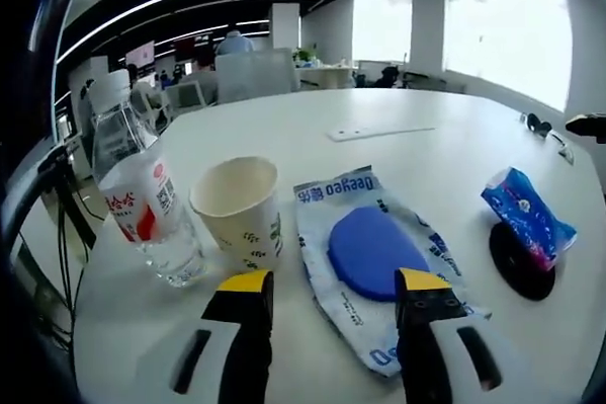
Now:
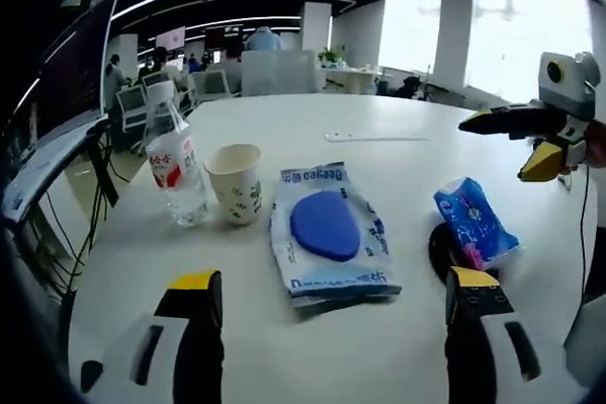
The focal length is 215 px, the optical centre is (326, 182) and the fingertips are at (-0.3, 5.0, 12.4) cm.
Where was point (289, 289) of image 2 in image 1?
[375, 370]
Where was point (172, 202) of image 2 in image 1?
[154, 259]
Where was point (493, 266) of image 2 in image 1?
[555, 261]
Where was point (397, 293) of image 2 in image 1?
[487, 321]
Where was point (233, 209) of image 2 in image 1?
[247, 259]
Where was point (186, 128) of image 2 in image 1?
[154, 144]
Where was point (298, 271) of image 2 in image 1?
[373, 336]
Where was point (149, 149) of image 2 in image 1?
[104, 186]
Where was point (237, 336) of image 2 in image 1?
out of view
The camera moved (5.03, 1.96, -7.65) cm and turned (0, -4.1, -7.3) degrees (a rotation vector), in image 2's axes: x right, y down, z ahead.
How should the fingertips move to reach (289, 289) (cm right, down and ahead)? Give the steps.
Match in image 1: (375, 370)
Lens distortion: too large to triangulate
Estimated depth ~ 15.5 cm
Right of the camera ~ -3.0 cm
Down from the camera ~ 8.6 cm
From the fingertips = (right, down, depth) - fingertips = (-3.0, 8.6, 15.5) - (-0.3, 5.0, 12.4) = (-2.7, 3.6, 3.1) cm
Would the fingertips close on that exact spot? no
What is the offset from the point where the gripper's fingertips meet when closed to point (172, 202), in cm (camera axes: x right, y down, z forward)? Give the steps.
Match in image 1: (154, 259)
Lens distortion: too large to triangulate
Estimated depth ~ 20.3 cm
Right of the camera ~ -18.1 cm
Down from the camera ~ 2.3 cm
From the fingertips = (right, down, depth) - fingertips = (-18.1, 2.3, 20.3) - (-0.3, 5.0, 12.4) = (-17.8, -2.7, 7.9) cm
Would the fingertips close on that exact spot? no
